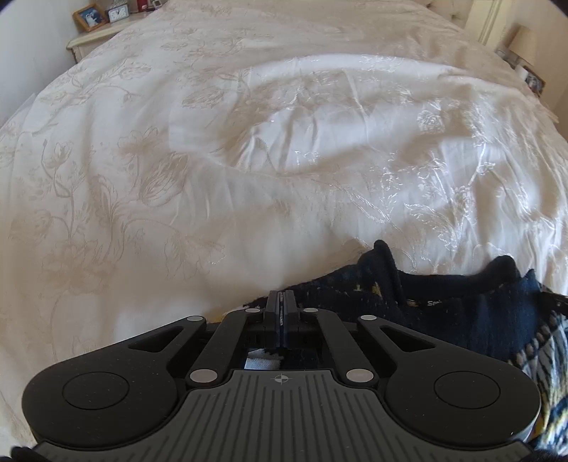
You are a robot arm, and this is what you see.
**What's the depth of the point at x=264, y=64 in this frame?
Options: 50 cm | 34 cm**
34 cm

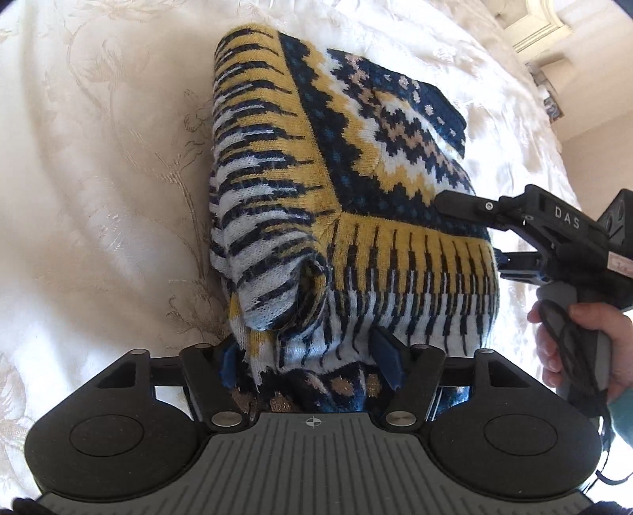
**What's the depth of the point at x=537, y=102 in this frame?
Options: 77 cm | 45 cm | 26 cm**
77 cm

